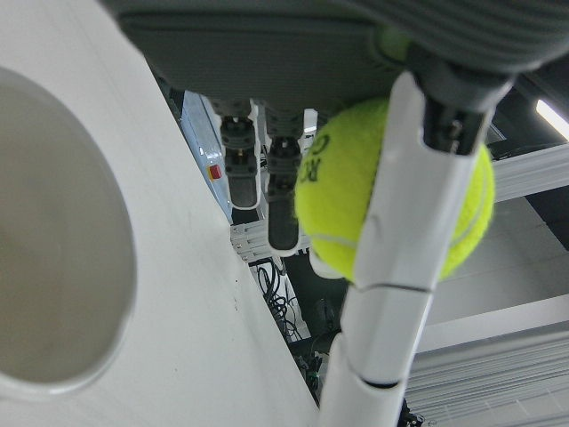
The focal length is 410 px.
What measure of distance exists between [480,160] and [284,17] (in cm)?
5.3

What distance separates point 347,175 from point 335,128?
0.44 inches

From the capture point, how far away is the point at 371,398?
0.087 metres

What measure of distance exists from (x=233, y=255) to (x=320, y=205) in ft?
1.870

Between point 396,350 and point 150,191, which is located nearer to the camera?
point 396,350

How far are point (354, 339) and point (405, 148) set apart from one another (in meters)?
0.040

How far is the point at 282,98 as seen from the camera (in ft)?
0.302

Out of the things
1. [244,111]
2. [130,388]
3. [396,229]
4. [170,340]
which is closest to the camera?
[396,229]

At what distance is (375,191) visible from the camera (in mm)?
81

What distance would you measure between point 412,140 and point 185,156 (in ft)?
1.595

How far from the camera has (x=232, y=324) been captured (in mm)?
540

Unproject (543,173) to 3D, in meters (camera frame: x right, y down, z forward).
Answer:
(0.364, -0.053, 0.579)

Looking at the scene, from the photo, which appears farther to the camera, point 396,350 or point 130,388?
point 130,388

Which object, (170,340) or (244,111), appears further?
(170,340)

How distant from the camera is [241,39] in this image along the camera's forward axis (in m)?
0.076

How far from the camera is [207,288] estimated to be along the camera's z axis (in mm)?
480

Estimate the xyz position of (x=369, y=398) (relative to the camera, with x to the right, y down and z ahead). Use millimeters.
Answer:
(18, 39, 87)

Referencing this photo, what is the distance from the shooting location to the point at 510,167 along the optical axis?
0.588 meters

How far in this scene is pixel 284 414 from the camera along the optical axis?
721mm

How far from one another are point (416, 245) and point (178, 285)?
35.0 centimetres

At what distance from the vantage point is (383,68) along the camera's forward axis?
82 mm

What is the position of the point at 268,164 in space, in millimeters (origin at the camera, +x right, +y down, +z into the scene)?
(-8, -22, 189)

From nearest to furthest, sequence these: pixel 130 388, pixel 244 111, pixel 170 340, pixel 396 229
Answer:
pixel 396 229
pixel 244 111
pixel 130 388
pixel 170 340
